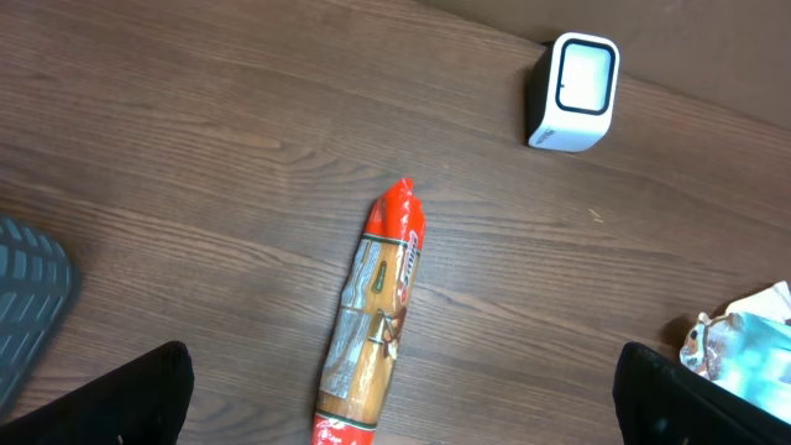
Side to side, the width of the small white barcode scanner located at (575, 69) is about 10 centimetres.
